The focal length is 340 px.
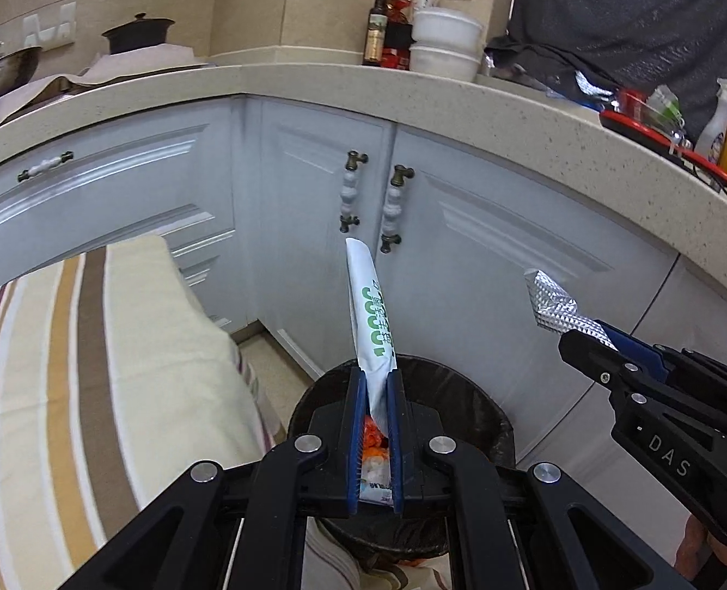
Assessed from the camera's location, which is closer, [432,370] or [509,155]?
[509,155]

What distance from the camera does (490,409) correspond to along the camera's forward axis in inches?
15.91

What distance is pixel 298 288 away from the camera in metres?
0.696

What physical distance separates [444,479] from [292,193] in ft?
1.880

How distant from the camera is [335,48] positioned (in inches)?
27.40

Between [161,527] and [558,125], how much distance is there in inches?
12.62

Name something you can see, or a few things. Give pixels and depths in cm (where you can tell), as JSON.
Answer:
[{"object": "striped cloth", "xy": [77, 354]}, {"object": "counter", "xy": [486, 104], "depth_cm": 25.3}]

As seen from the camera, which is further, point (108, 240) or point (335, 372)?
point (108, 240)

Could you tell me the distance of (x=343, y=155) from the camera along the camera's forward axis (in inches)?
17.58

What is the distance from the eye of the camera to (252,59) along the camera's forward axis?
2.207 feet

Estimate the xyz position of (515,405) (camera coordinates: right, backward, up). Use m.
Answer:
(0.202, -0.398, -0.147)

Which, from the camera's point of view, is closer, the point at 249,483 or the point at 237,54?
the point at 249,483

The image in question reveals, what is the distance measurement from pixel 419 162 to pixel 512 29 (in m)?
0.750

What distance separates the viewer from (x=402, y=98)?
315mm

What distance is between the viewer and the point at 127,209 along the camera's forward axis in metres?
0.519

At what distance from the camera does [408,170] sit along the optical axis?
0.378m

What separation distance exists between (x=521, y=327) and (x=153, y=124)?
0.676 metres

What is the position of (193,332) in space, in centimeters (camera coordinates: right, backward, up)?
(-12.7, -22.7, -2.7)
